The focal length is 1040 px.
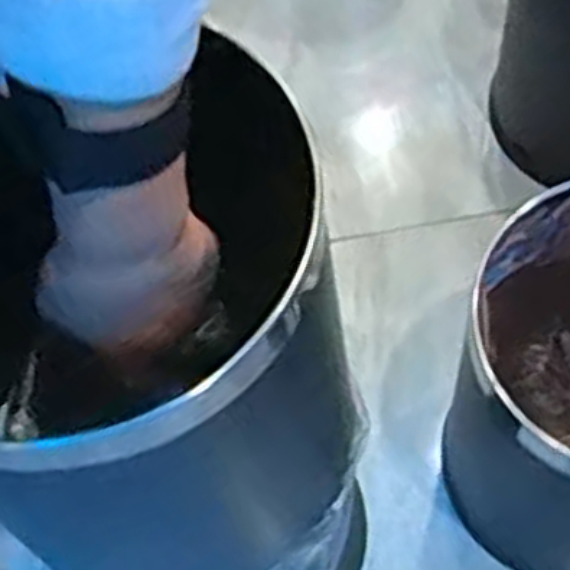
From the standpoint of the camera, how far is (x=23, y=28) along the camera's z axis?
0.33m

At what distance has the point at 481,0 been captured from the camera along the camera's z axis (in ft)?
3.66

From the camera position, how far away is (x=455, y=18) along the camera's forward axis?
112.2 cm

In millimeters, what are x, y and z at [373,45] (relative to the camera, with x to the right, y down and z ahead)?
(97, -258, 1137)

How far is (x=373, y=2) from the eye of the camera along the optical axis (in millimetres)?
1164

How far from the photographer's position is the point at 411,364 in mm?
918

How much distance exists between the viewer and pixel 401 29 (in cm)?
113.6

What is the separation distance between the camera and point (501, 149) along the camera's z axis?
3.399 feet

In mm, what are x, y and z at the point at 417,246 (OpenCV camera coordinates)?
(126, -37, 981)

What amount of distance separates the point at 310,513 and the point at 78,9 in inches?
14.66

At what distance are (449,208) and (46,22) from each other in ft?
2.36

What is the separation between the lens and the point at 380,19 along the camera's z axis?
1.15m

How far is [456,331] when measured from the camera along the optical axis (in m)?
0.93

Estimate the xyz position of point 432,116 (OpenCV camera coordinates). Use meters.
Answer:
(0.153, -0.174, 1.076)
